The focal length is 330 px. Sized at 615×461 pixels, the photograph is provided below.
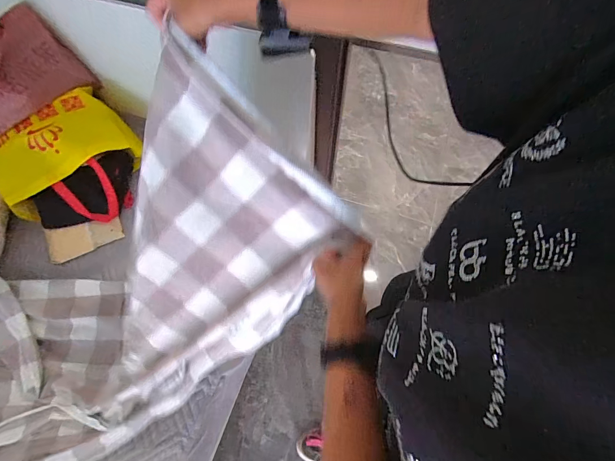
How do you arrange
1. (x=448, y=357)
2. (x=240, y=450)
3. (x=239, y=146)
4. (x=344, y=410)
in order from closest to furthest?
1. (x=448, y=357)
2. (x=344, y=410)
3. (x=239, y=146)
4. (x=240, y=450)

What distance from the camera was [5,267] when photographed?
2.833 ft

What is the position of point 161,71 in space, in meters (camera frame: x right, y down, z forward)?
(-0.202, -0.220, 0.448)

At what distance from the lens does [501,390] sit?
0.579 ft

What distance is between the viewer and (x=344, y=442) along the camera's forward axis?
29.7 centimetres

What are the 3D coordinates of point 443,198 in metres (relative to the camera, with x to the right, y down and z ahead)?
(0.692, -0.165, 1.687)

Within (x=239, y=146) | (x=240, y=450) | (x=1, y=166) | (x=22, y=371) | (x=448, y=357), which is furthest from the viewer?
(x=240, y=450)

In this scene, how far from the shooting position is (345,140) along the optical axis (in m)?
1.851

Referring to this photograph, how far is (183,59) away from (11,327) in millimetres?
774

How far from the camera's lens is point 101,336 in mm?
789

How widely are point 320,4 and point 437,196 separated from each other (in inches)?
58.19

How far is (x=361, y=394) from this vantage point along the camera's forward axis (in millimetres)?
321

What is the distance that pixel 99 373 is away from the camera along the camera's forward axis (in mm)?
759

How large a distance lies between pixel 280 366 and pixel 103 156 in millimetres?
972

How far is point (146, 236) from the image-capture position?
55.2 centimetres

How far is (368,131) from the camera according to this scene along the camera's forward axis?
182.9 cm

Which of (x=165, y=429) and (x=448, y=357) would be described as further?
(x=165, y=429)

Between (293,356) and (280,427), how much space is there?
25.2 centimetres

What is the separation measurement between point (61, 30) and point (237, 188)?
0.828m

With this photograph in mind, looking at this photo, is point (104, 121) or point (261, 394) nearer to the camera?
point (104, 121)

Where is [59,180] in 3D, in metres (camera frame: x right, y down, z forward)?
(-0.680, -0.138, 0.887)

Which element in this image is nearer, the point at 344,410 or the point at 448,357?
the point at 448,357

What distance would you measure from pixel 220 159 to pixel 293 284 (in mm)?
228
